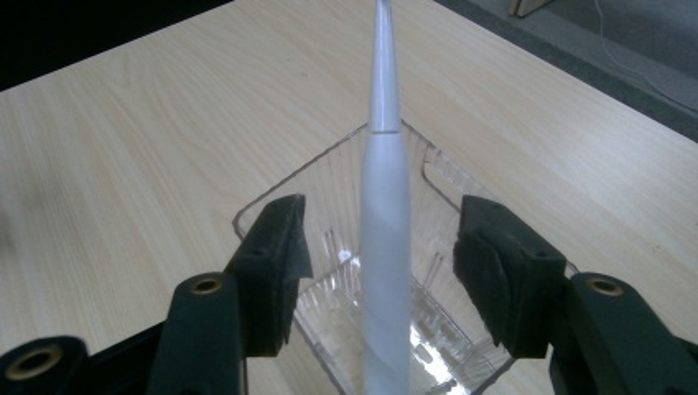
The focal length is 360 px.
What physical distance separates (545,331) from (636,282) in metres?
0.22

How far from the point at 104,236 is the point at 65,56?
310mm

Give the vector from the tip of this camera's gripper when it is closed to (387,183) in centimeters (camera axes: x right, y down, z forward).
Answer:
(0.8, -1.2, 3.9)

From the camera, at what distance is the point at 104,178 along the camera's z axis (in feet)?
0.97

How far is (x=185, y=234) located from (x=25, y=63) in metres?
0.35

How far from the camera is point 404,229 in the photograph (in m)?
0.15

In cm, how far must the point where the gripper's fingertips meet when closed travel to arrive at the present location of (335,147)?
5.8

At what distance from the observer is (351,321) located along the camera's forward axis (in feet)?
0.74

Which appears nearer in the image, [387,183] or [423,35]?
[387,183]

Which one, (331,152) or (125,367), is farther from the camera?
(331,152)

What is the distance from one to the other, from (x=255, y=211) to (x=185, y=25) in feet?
1.22

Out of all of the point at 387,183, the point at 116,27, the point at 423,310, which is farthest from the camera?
the point at 116,27

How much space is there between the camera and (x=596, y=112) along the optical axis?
0.32 metres

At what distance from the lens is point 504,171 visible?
28.7cm

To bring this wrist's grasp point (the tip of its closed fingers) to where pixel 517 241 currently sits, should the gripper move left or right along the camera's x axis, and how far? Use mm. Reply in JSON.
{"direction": "right", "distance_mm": 27}

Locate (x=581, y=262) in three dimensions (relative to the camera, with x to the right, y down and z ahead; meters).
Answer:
(0.159, 0.045, 0.243)

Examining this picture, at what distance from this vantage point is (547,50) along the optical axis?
1.38 m

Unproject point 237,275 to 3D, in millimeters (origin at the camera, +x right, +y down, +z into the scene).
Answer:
(-22, 15, 70)

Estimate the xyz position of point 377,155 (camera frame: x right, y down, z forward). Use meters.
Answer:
(0.013, -0.018, 0.153)

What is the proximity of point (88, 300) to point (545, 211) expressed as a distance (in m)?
0.33

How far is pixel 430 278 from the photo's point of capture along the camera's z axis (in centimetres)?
22.1

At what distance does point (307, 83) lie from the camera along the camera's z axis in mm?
352

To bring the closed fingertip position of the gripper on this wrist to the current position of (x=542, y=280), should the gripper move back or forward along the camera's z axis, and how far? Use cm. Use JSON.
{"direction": "back", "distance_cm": 4.2}

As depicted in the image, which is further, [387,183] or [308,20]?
[308,20]

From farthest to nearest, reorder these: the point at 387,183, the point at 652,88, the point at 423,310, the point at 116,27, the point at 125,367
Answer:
the point at 652,88 > the point at 116,27 > the point at 423,310 > the point at 387,183 > the point at 125,367

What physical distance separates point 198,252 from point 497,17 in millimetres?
1650

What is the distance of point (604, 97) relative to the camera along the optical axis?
33.3 cm
